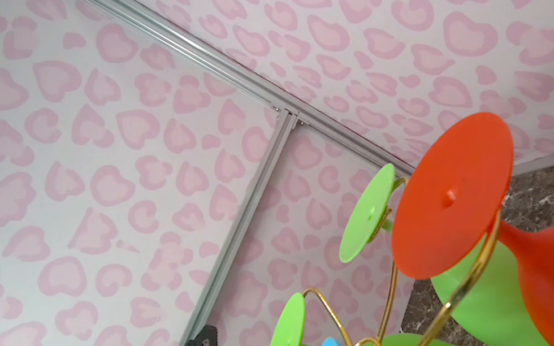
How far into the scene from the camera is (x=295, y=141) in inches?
33.78

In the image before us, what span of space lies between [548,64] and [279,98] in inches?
20.36

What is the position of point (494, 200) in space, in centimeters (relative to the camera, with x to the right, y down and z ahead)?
(7.8, 0.9, 12.3)

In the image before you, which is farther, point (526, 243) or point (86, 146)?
point (86, 146)

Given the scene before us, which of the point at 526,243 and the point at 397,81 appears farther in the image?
the point at 397,81

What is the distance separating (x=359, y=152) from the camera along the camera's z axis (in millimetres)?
854

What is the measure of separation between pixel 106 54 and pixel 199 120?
20.0cm

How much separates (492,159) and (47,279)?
0.792 m

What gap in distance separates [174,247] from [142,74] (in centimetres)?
32.5

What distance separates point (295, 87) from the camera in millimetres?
809

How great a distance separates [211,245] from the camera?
0.791 meters

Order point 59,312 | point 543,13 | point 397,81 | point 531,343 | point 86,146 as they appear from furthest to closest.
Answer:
1. point 86,146
2. point 59,312
3. point 397,81
4. point 543,13
5. point 531,343

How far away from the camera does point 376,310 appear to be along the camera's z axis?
2.694 ft

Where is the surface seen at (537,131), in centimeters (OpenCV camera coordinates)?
(41.2, -6.3, 54.2)

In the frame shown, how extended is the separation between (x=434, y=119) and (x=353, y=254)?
1.602 feet

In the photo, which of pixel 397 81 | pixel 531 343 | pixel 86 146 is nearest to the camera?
pixel 531 343

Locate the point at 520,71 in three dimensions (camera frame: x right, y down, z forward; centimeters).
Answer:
(32.9, -12.9, 47.3)

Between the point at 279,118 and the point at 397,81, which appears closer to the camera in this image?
the point at 397,81

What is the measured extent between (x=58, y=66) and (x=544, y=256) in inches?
33.82

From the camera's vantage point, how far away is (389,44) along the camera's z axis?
56.5 centimetres

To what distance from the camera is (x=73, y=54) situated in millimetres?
817

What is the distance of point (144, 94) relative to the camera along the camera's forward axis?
0.824 m

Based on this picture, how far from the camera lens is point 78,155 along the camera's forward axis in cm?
78.6
